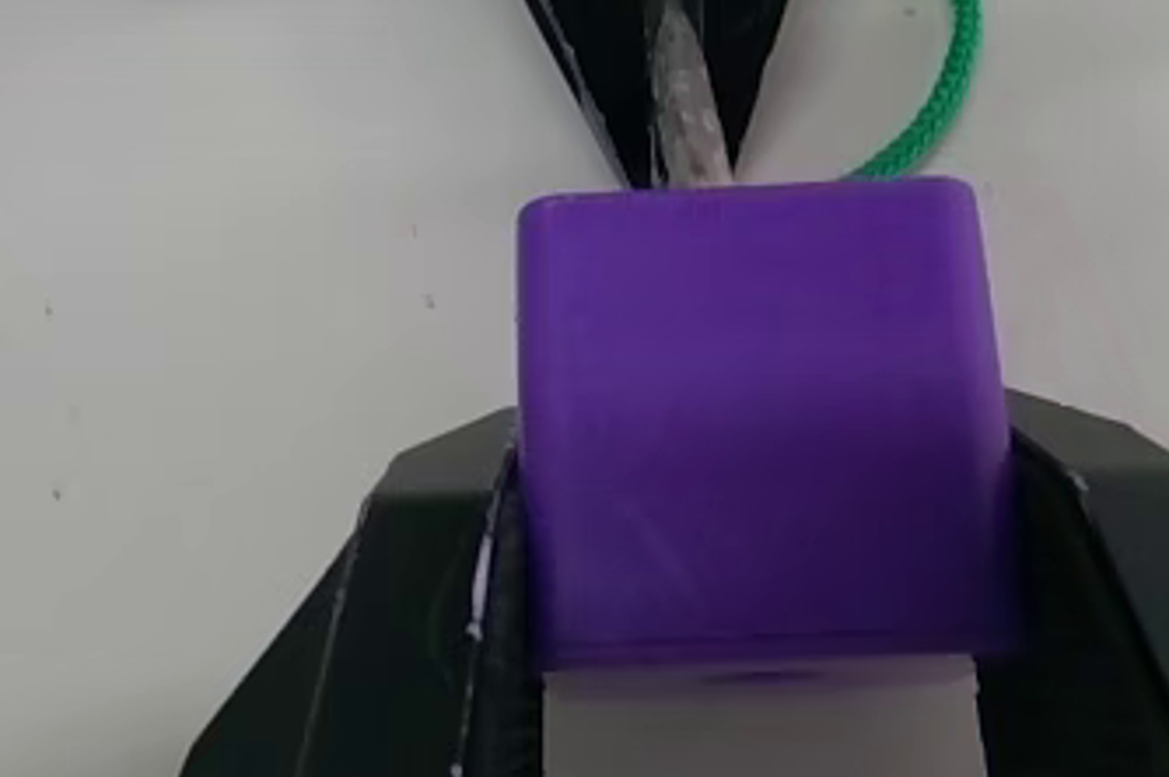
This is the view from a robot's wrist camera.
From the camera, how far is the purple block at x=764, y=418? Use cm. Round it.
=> 8 centimeters.
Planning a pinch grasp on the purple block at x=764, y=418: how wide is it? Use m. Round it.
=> 0.03 meters.
